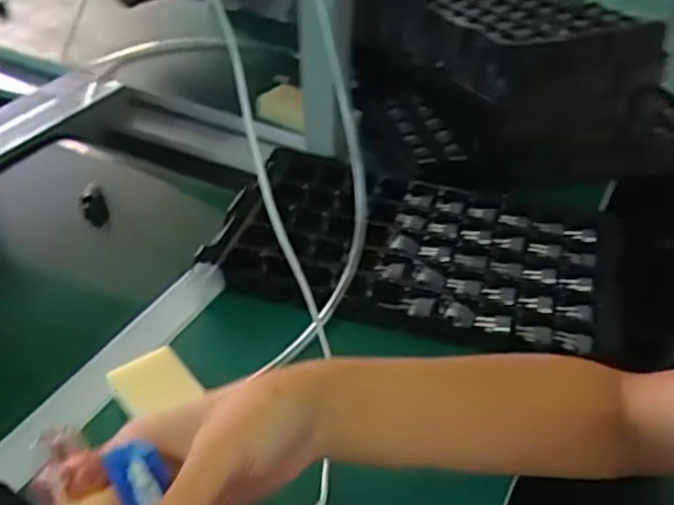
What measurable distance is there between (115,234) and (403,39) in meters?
0.42

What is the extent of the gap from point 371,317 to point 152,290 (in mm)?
408

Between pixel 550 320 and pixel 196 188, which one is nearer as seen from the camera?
pixel 550 320

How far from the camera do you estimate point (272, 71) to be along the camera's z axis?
35.91 inches

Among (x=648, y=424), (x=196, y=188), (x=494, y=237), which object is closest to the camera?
(x=648, y=424)

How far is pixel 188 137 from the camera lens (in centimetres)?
86.6

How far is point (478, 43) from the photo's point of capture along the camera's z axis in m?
0.69

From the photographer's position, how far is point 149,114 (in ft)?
2.99

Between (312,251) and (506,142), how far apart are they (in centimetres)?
28.4

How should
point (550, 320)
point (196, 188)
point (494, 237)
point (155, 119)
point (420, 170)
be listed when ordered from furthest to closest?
point (155, 119)
point (196, 188)
point (420, 170)
point (494, 237)
point (550, 320)

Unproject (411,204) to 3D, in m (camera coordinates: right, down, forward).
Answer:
(0.074, -0.046, 0.672)

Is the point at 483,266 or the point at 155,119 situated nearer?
the point at 483,266

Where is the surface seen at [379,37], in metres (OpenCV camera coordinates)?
(0.051, -0.250, 0.824)

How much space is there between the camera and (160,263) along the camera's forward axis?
0.87 metres

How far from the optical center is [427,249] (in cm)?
61.9

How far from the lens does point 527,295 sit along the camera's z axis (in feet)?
1.90

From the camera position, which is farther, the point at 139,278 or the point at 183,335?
the point at 139,278

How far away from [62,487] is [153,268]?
2.043 feet

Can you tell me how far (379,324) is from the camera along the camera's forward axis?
0.58m

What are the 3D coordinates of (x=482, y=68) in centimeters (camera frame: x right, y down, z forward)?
(14.9, -18.4, 70.3)

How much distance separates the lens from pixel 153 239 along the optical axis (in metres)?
0.85

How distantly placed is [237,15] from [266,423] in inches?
36.92

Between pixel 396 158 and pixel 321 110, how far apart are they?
3.95 inches
